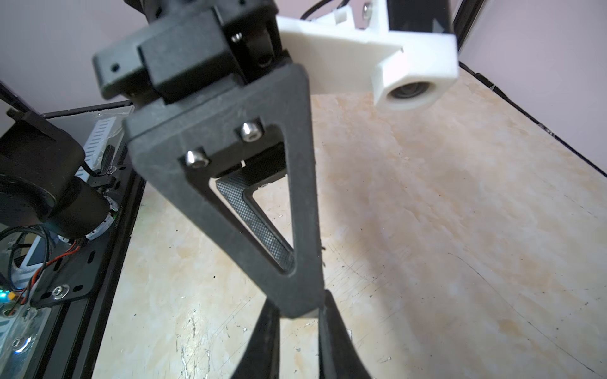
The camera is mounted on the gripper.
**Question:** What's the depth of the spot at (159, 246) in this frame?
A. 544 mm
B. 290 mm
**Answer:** B

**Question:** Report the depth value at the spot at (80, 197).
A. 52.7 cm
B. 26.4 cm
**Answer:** B

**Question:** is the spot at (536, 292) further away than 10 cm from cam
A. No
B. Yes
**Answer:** B

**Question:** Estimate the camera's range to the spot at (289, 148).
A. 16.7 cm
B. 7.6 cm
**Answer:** B

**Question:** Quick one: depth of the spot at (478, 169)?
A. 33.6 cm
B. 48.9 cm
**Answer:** A

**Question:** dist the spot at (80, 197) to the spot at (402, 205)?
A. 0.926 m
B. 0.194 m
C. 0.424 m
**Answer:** C

